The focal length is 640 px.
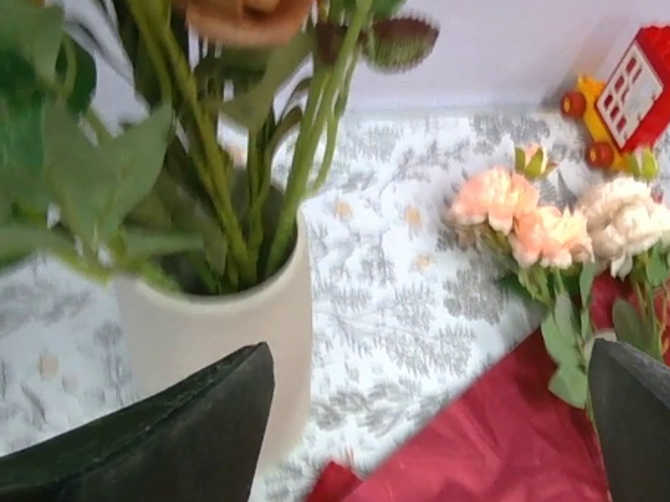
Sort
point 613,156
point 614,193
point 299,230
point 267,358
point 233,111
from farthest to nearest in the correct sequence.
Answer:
point 613,156 > point 614,193 > point 299,230 > point 233,111 > point 267,358

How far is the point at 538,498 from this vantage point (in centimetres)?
40.9

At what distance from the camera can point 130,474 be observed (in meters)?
0.086

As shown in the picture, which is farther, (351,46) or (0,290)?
(0,290)

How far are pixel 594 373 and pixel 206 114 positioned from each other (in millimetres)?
127

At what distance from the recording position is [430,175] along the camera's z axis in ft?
1.818

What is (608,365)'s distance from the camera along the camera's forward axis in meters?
0.123

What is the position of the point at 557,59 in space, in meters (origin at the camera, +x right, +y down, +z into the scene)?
(0.210, -0.182, 0.580)

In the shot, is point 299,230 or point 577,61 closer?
point 299,230

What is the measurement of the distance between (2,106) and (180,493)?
3.94 inches

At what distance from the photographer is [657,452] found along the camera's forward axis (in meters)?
0.095

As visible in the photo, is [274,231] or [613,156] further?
[613,156]

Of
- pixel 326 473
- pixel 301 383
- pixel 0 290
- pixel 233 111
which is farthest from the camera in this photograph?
pixel 0 290

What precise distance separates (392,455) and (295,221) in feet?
0.754

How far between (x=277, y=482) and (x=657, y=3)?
513 millimetres

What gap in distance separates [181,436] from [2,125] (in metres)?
0.094

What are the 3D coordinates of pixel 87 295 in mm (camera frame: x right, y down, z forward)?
(-167, 31, 465)

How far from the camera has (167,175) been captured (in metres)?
0.205

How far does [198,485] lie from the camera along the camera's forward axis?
107mm

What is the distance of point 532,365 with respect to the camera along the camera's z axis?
460mm

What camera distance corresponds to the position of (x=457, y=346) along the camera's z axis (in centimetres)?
46.8

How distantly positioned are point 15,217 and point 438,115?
469 millimetres

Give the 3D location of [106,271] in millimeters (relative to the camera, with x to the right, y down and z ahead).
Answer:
(-71, 7, 213)
